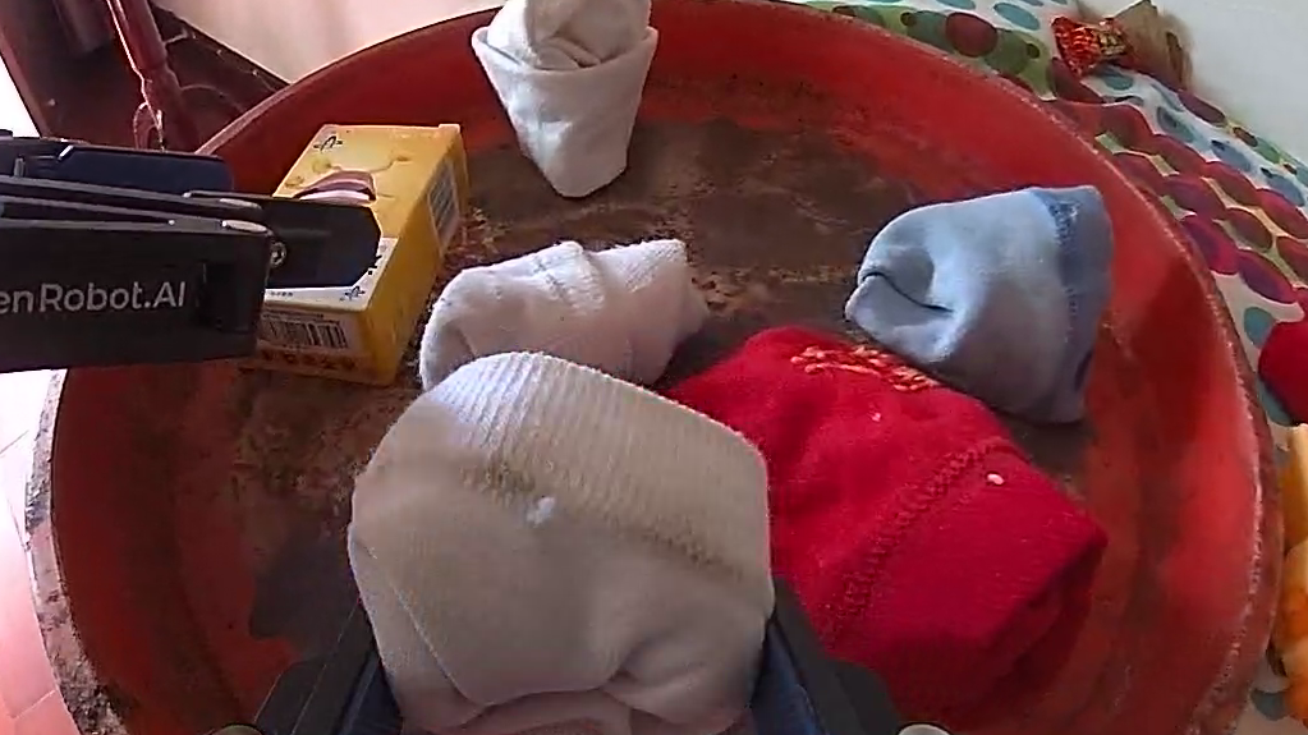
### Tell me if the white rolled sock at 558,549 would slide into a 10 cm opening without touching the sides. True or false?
true

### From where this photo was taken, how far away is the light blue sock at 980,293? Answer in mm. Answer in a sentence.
In camera coordinates, the light blue sock at 980,293 has a depth of 166 mm.

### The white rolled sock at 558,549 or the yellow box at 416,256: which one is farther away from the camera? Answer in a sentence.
Depth comparison of the white rolled sock at 558,549 and the yellow box at 416,256: the farther is the yellow box.

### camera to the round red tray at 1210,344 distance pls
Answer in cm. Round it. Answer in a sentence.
The round red tray at 1210,344 is at a depth of 16 cm.

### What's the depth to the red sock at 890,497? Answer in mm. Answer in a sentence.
The z-distance from the camera to the red sock at 890,497 is 130 mm.

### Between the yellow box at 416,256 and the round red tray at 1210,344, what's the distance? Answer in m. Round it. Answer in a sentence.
Going straight from the yellow box at 416,256 to the round red tray at 1210,344 covers 0.23 m.

